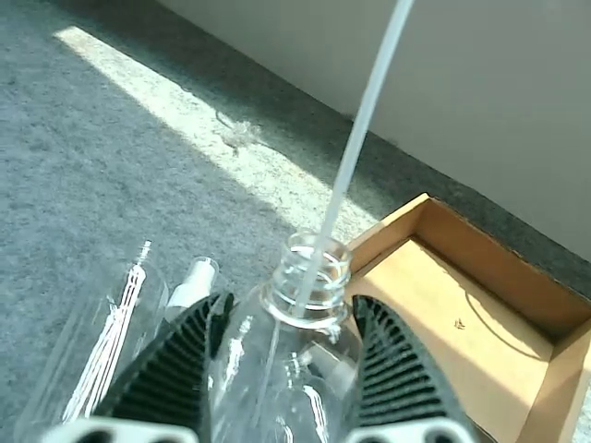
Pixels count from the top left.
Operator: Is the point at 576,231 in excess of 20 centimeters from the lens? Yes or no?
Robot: yes
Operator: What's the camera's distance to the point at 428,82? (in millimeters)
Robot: 441 millimeters
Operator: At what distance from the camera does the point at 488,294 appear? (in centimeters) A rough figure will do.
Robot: 34 centimeters
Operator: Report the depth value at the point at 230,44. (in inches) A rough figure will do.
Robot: 22 inches
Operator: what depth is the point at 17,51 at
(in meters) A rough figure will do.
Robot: 0.40 meters
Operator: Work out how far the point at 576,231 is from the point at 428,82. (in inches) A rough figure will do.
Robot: 8 inches
